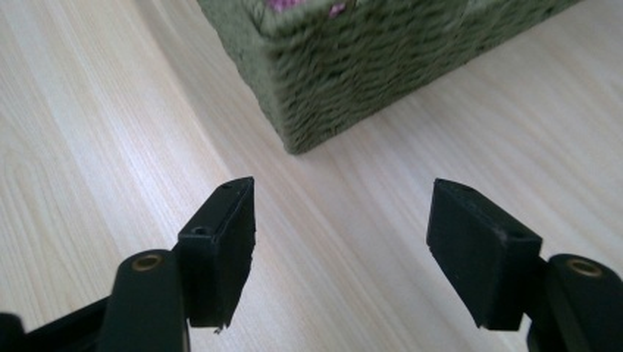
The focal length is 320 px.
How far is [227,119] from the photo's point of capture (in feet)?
0.702

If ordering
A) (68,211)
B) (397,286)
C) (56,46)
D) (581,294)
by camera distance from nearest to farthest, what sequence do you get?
(581,294) < (397,286) < (68,211) < (56,46)

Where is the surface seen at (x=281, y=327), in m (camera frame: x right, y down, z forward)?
(-0.017, 0.087, 0.182)

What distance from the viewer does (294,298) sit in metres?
0.185

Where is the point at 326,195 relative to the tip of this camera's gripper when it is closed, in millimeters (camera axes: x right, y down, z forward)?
(1, 6, 86)

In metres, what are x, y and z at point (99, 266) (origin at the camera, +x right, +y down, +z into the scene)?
(-0.132, 0.056, 0.197)

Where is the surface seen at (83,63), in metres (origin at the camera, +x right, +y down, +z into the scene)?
(-0.167, -0.082, 0.232)

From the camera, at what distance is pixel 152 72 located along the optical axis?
0.742 ft

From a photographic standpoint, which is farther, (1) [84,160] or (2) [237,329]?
(1) [84,160]

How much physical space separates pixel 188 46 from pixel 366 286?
8.01 inches

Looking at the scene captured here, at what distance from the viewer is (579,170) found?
194 millimetres

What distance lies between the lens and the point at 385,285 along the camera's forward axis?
0.602ft

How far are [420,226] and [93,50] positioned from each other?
0.858 ft

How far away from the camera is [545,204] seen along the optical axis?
7.47 inches

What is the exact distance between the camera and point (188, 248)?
0.068 metres

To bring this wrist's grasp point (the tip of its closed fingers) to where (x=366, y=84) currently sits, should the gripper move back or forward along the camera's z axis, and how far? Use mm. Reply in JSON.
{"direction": "forward", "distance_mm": 48}

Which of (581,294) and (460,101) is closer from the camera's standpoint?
(581,294)

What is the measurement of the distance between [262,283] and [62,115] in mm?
185

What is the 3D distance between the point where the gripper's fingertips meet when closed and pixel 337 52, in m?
0.053

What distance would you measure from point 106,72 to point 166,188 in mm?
102

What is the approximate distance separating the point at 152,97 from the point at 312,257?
155 millimetres

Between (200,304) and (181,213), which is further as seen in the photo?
(181,213)

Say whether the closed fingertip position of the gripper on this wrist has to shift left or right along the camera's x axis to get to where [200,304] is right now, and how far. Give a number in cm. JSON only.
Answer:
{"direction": "left", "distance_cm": 3.3}

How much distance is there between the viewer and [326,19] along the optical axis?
0.099 m

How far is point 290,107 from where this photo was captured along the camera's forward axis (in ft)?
0.458

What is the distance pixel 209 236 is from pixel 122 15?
0.249 m

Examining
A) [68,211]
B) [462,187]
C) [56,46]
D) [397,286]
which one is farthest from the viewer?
[56,46]
